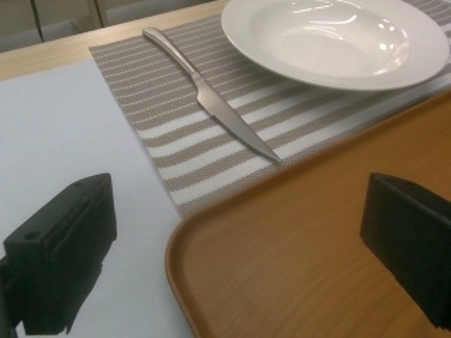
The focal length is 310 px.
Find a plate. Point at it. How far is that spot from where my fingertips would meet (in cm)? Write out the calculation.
Where the fingertips would meet: pixel (234, 189), depth: about 11.4 cm
Plate: pixel (354, 45), depth: about 32.4 cm
Forward = object depth - fingertip depth = 32.4 - 11.4 = 21.0 cm
Right of the fingertips: about 14.6 cm
Down from the fingertips: about -13.9 cm
Straight-line distance = sqrt(forward^2 + right^2 + down^2) = sqrt(21.0^2 + 14.6^2 + (-13.9)^2) = 29.1 cm
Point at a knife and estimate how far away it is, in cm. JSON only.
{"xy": [212, 102], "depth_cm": 26.9}
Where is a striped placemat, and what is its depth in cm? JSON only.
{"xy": [302, 116], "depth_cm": 26.3}
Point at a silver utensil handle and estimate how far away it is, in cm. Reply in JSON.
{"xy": [155, 35], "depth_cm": 33.5}
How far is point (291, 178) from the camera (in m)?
0.214
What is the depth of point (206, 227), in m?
0.191
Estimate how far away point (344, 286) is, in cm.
17.1
